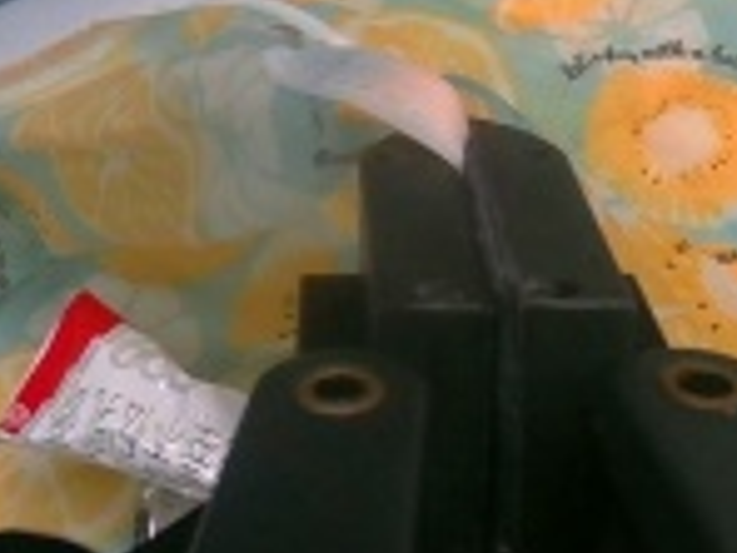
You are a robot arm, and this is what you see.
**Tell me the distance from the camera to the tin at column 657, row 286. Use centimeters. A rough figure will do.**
The camera can't see the tin from here.

